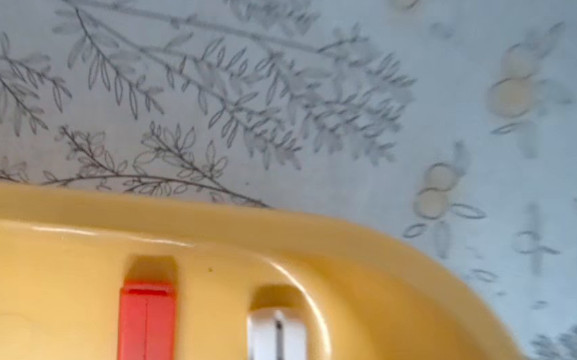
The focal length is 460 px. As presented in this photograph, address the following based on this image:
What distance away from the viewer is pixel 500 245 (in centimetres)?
16.9

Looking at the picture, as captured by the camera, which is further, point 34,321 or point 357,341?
point 357,341

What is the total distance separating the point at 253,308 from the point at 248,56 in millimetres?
72

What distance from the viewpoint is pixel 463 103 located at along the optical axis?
16.3 cm

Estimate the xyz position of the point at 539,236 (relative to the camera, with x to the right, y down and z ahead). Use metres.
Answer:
(0.072, 0.017, 0.172)

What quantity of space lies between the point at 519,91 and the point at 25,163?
0.495 ft

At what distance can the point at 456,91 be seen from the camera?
0.162 metres

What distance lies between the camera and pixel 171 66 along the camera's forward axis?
13.6 centimetres

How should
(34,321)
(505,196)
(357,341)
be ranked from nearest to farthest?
(34,321), (357,341), (505,196)

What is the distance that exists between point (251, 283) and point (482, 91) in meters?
0.088

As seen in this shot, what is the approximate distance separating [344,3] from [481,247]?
82 mm

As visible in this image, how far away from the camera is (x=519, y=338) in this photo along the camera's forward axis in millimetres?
173

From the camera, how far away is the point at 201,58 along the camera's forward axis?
0.139 m

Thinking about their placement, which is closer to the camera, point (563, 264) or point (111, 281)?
point (111, 281)

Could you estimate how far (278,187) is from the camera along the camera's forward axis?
147mm

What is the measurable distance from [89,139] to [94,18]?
34 millimetres

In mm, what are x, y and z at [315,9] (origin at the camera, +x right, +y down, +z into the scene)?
(6, -47, 148)

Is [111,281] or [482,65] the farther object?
[482,65]

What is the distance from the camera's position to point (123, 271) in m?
0.132

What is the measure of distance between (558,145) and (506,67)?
2.8cm

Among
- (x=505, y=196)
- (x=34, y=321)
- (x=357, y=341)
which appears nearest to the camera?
(x=34, y=321)

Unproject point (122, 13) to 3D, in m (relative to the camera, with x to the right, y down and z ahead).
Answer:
(-0.049, -0.047, 0.131)

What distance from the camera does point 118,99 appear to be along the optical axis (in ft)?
0.433
